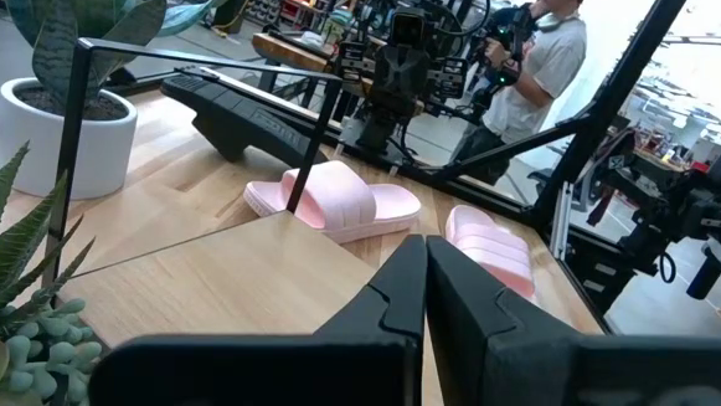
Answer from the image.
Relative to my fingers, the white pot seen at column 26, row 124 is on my left.
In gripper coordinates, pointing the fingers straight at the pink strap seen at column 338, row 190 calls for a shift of 77 millimetres to the left and 110 millimetres down.
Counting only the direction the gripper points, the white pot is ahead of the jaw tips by 211 millimetres.
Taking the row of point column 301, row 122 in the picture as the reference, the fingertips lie below it.
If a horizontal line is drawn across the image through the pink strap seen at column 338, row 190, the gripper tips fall below it.
